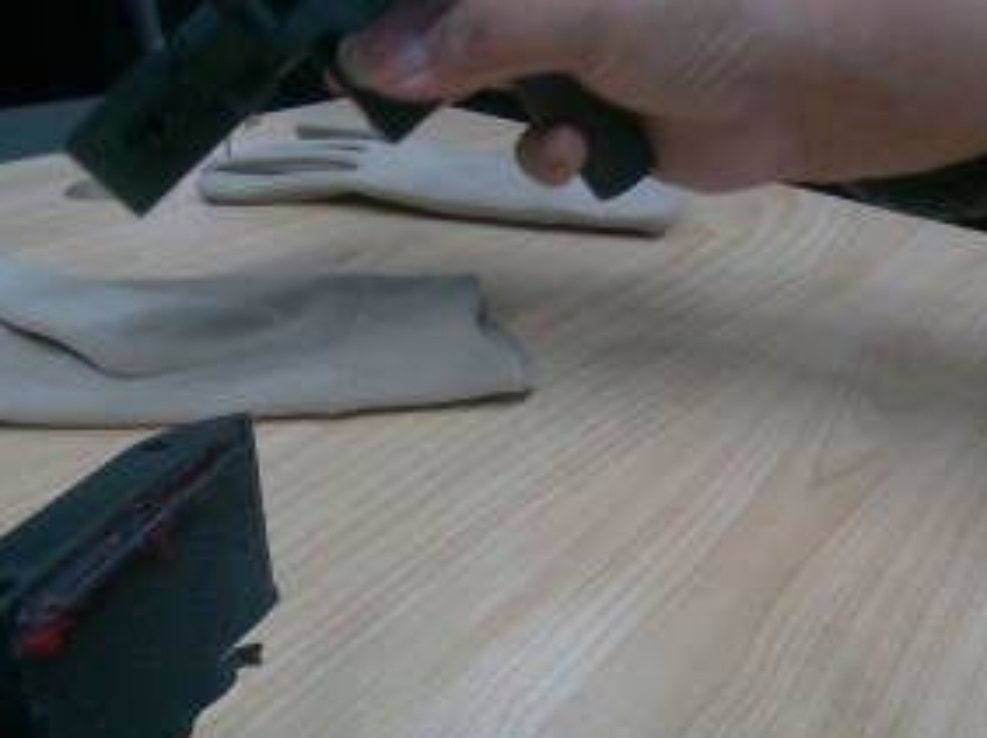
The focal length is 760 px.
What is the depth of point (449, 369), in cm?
23.5
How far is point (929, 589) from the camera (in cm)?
17.8
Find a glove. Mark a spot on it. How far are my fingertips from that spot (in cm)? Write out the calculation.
Where the fingertips would meet: pixel (632, 470), depth ≈ 11.4 cm
Glove: pixel (414, 173), depth ≈ 37.8 cm
Forward = object depth - fingertip depth = 37.8 - 11.4 = 26.4 cm
Right of the fingertips ≈ -8.6 cm
Down from the fingertips ≈ -13.1 cm
Straight-line distance = √(forward² + right² + down²) = √(26.4² + (-8.6)² + (-13.1)²) = 30.7 cm
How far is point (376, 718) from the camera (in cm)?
14.6
